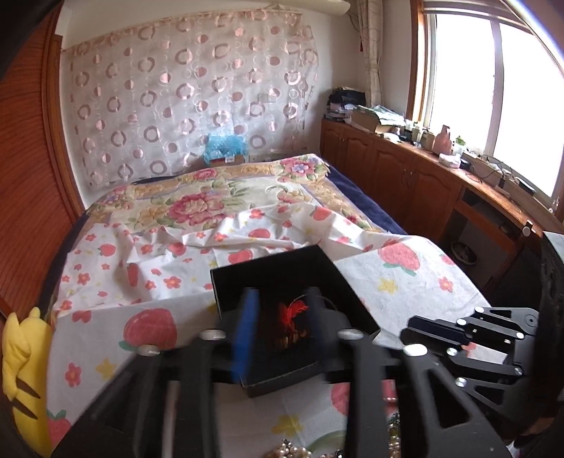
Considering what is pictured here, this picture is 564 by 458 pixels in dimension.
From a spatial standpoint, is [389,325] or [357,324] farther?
[389,325]

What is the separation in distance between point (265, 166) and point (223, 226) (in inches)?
24.50

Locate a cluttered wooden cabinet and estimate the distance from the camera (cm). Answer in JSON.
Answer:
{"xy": [423, 165], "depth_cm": 109.0}

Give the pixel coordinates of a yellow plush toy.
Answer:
(24, 366)

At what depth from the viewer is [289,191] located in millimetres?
1071

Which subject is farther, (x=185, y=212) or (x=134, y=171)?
(x=134, y=171)

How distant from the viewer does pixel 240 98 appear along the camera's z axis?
158.1 centimetres

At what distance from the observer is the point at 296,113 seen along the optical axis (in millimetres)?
1801

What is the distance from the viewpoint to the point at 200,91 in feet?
4.63

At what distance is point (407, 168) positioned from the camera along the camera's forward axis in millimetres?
1218

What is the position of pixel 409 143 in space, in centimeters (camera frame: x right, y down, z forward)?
(99.6, -75.5, 136.5)

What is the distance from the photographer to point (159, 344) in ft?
0.65

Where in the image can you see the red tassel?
(294, 309)

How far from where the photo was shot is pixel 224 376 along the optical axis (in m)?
0.06

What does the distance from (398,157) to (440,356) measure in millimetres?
1501

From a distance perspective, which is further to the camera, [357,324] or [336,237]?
[336,237]

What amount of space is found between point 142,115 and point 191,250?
1496 millimetres

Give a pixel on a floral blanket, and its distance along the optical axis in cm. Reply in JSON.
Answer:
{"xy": [212, 200], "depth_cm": 99.2}

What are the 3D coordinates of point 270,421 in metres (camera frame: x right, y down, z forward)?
(-0.010, 0.167, 0.147)

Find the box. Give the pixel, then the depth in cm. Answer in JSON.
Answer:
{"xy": [293, 278], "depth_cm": 25.5}

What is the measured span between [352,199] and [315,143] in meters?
1.32

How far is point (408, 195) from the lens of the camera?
1.28 metres
